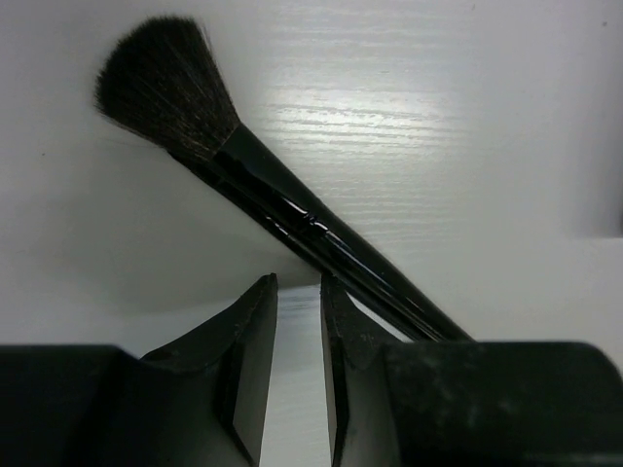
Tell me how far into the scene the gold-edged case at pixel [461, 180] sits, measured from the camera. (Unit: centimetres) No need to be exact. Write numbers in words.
not in frame

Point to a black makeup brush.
[283, 199]

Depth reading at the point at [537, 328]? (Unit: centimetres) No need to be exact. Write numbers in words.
nineteen centimetres

